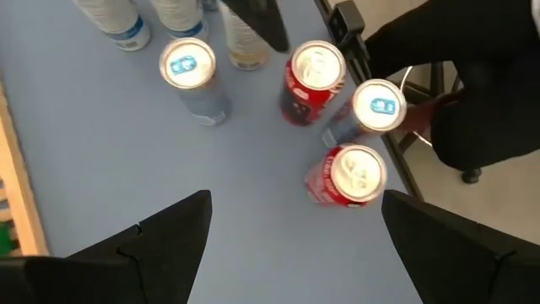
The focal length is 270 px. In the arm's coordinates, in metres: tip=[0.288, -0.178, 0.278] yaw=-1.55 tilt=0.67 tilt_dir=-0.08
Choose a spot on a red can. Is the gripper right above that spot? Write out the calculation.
Red can: at (350, 172)
Spot straight below the gripper: (265, 230)
Gap right in the picture: about 0.074 m
Gap up in the picture: about 0.047 m
Picture right, in the arm's axes = (cos(yaw), sin(yaw)) = (cos(-1.55), sin(-1.55)) = (0.021, -1.000)
Picture up, in the arm's axes = (-sin(yaw), cos(yaw)) = (1.000, 0.021)
Move = gap right * picture right + gap up * picture up = 0.074 * (0.021, -1.000) + 0.047 * (1.000, 0.021) = (0.049, -0.073) m
Goal = tip + move = (0.288, -0.178) + (0.049, -0.073) = (0.337, -0.251) m
Length of the move = sqrt(0.049^2 + (-0.073)^2) = 0.088 m
Lined up (within 0.02 m)? 0.088 >= 0.02, so no
